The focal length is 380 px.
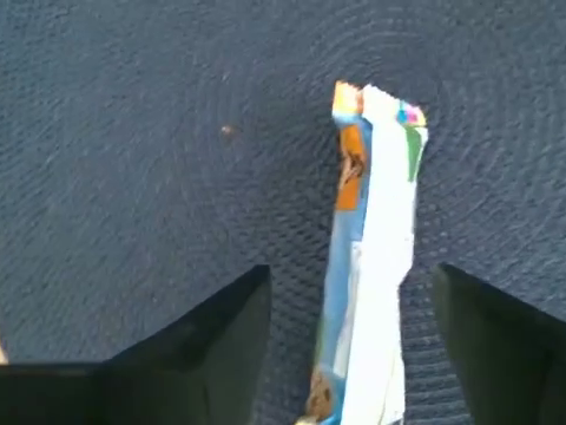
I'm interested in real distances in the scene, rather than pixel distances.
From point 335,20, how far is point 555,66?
3.52 inches

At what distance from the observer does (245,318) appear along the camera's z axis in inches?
3.14

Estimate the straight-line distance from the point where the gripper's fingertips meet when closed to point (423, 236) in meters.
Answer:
0.053

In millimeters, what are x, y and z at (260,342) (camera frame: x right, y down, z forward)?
(-5, 31, 91)

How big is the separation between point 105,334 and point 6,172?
3.43 inches

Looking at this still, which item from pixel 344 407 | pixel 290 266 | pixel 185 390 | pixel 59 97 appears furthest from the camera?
pixel 59 97

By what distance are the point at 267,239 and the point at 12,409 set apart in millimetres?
122

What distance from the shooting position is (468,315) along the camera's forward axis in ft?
0.261

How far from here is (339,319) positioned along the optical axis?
0.119 meters

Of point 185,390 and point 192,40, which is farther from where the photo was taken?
point 192,40

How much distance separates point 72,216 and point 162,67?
7.6cm

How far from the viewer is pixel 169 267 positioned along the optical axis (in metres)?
0.165

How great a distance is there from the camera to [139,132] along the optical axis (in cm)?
17.2

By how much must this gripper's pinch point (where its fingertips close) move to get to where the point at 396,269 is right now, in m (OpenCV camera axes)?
(0.018, 0.000, 0.015)

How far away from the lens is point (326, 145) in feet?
0.512

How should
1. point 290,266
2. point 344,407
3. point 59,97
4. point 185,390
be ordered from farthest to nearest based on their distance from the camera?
point 59,97 → point 290,266 → point 344,407 → point 185,390

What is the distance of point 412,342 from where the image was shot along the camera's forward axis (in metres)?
0.144

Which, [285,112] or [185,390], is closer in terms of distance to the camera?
[185,390]

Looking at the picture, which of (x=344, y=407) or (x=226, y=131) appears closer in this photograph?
(x=344, y=407)

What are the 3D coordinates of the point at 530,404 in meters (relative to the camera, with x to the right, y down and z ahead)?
(0.042, 0.032, 0.061)

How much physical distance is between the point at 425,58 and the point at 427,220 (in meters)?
0.065

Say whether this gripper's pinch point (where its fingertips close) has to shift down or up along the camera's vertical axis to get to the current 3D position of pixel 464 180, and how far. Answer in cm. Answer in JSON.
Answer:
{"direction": "up", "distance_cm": 3.2}

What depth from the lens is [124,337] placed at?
0.167 m

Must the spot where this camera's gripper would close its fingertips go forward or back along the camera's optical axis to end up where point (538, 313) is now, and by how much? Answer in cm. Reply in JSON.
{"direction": "back", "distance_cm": 3.9}

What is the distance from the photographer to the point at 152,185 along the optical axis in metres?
0.169

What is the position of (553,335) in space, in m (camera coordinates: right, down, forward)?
(0.045, 0.021, 0.060)

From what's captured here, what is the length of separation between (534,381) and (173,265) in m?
0.137
